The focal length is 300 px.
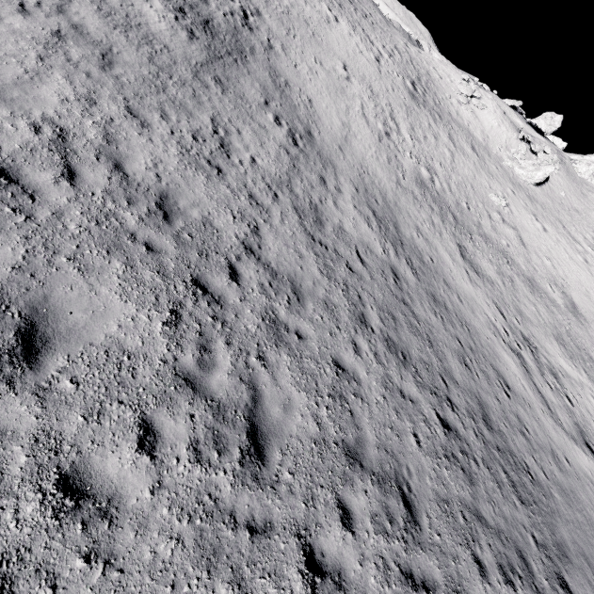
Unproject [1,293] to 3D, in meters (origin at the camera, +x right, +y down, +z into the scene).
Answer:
(-4.73, -0.06, 4.81)

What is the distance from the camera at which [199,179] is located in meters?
8.81

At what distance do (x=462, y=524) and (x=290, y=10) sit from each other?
28.2 m

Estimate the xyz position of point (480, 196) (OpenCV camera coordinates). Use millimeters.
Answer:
(15325, -8394, 25153)

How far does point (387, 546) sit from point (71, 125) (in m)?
11.8

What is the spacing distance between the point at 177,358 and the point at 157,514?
245 centimetres

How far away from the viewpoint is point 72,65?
817cm

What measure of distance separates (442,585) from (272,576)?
13.5 feet

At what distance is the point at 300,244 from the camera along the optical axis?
32.9ft

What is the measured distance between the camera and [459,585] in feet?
21.5

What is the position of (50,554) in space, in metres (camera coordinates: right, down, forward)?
(-3.02, 3.17, 3.69)

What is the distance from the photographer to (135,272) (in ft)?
20.4

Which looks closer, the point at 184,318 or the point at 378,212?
the point at 184,318

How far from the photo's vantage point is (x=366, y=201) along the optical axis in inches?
574

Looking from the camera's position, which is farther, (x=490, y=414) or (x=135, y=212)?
(x=490, y=414)

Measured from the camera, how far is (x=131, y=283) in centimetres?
606

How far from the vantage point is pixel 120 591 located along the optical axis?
12.6 ft

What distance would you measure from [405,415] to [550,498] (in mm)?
6743

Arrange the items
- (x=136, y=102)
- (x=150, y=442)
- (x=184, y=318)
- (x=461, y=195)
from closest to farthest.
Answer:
(x=150, y=442) → (x=184, y=318) → (x=136, y=102) → (x=461, y=195)

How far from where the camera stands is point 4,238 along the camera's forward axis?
206 inches

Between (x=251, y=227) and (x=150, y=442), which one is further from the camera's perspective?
(x=251, y=227)

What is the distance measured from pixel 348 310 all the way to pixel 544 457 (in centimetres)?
980

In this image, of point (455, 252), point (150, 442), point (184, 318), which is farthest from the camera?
point (455, 252)
